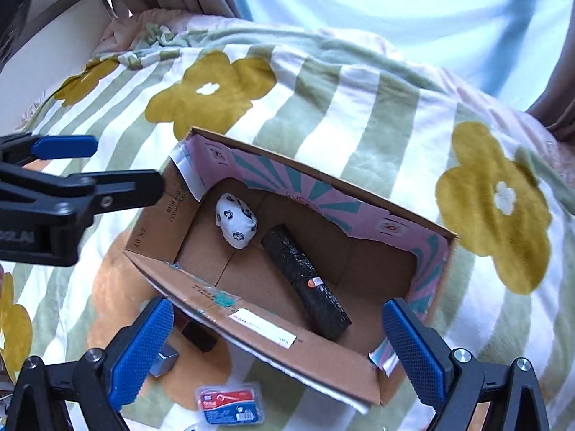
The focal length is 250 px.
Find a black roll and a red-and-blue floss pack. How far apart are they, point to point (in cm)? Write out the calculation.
Black roll: at (301, 277), depth ≈ 29.1 cm
Red-and-blue floss pack: at (230, 402), depth ≈ 24.3 cm
Offset across the image ≈ 17.2 cm
Depth offset = 29.1 − 24.3 = 4.8 cm
Distance = √(offset across the image² + depth offset²) = √(17.2² + 4.8²) = 17.9 cm
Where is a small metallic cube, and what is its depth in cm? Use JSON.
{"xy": [163, 360], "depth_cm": 26.6}
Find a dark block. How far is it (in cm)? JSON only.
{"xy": [200, 338], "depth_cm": 29.1}
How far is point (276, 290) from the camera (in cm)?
30.6
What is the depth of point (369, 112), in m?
0.365
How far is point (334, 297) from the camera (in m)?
0.283
